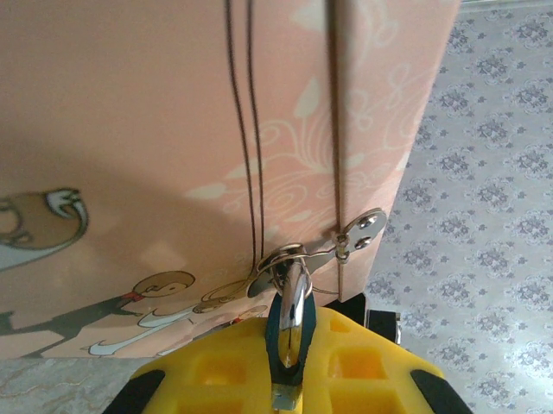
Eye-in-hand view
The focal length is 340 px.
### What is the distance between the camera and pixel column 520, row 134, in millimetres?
602

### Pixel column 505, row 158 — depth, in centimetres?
60.6

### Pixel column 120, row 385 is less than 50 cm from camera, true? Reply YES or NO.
YES

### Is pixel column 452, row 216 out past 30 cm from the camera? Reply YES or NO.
YES

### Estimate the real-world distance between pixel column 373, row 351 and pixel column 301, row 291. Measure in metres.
0.019

